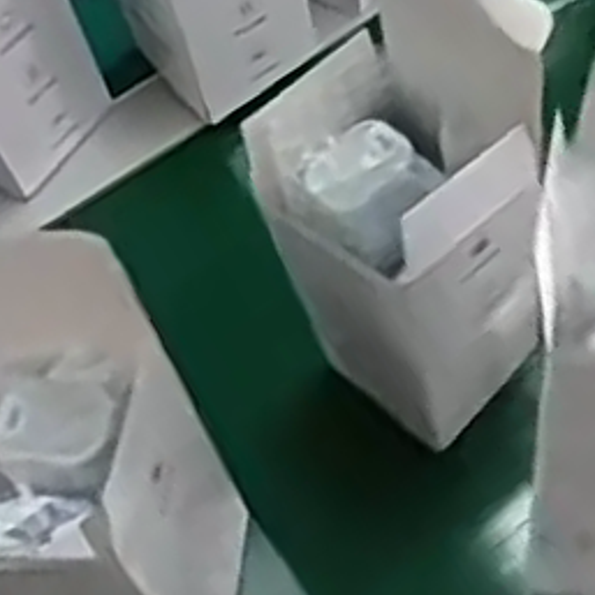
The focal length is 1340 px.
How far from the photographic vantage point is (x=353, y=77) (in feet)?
1.617

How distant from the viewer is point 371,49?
0.489 meters

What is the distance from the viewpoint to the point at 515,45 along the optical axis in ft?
1.384

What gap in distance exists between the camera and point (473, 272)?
19.40 inches

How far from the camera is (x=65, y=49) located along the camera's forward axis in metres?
0.662

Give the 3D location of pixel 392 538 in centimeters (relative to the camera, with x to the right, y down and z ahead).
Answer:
(5.5, 13.7, 78.1)

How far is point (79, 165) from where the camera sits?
0.699 meters

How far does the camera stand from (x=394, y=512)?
2.545 feet

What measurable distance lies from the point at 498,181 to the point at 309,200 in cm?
7.2

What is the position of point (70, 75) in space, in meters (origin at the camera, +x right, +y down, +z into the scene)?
(-0.112, -0.111, 0.670)

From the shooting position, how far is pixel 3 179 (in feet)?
2.248

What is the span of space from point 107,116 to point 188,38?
9.0 centimetres

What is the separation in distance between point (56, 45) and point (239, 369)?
0.208 m

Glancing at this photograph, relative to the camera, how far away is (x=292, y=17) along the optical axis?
0.672 m

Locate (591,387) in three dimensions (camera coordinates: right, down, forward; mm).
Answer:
(88, 27, 400)
